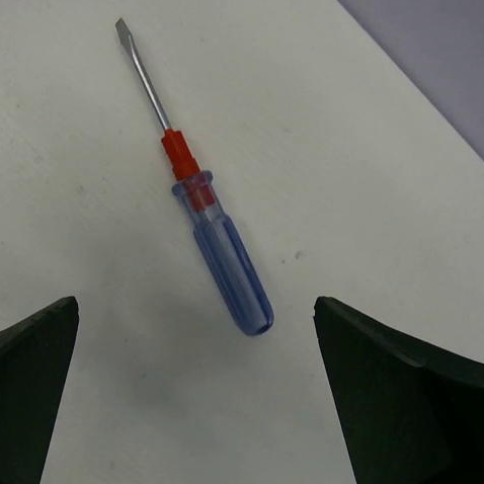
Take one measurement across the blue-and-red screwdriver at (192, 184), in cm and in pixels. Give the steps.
True size: about 16.9 cm
Opposite edges: (116, 24), (263, 332)
Apparent size = sqrt((263 - 116)^2 + (332 - 24)^2) = 341 px
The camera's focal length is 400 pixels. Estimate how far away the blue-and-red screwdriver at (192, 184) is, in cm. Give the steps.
Depth = focal length * true size / apparent size = 400 * 16.9 / 341 = 19.8 cm
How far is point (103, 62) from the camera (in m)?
0.19
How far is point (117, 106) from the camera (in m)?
0.20
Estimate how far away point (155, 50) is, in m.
0.20
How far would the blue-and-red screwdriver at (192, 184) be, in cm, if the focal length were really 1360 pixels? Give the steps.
Depth = focal length * true size / apparent size = 1360 * 16.9 / 341 = 67.4 cm
